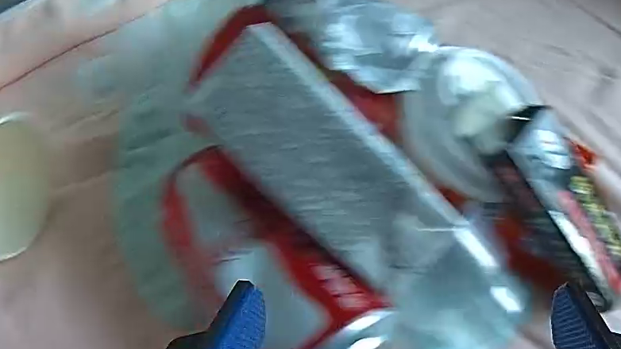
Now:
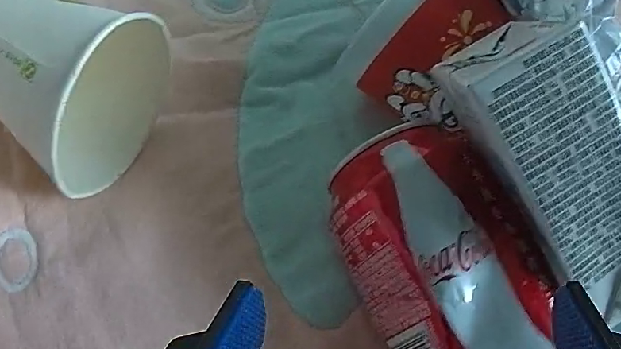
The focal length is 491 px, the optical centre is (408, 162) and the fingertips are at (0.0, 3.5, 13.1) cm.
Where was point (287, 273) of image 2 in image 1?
[153, 294]
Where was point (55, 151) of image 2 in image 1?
out of view
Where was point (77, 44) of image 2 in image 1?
out of view
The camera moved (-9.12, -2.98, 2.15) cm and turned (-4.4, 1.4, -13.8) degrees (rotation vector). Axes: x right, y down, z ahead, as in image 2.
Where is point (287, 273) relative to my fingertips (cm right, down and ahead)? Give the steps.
In image 1: (153, 294)
Lens distortion: too large to triangulate
Estimated depth ≈ 19.2 cm
Right of the camera ≈ -5.0 cm
Down from the camera ≈ 4.5 cm
Offset = (right, down, depth) − fingertips = (-5.0, 4.5, 19.2) − (0.0, 3.5, 13.1) = (-5.0, 1.0, 6.1) cm
If I closed now, would that point be between the fingertips? no
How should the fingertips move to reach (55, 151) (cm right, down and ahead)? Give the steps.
In image 1: out of view, so can't triangulate
Estimated depth ≈ 13.4 cm
Right of the camera ≈ -11.9 cm
Down from the camera ≈ -0.4 cm
Offset = (right, down, depth) − fingertips = (-11.9, -0.4, 13.4) − (0.0, 3.5, 13.1) = (-11.9, -3.9, 0.3) cm
If I closed now, would that point be between the fingertips? no
